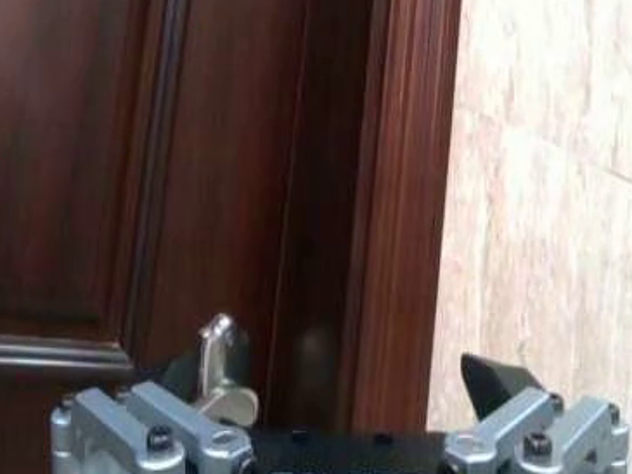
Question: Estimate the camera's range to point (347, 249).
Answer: 43.2 centimetres

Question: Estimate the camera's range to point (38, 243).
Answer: 38.4 centimetres

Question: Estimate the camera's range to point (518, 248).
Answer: 53.2 centimetres

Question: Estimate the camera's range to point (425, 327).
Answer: 43.4 centimetres

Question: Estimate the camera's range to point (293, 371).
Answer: 46.5 centimetres

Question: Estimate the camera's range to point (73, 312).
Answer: 40.0 centimetres

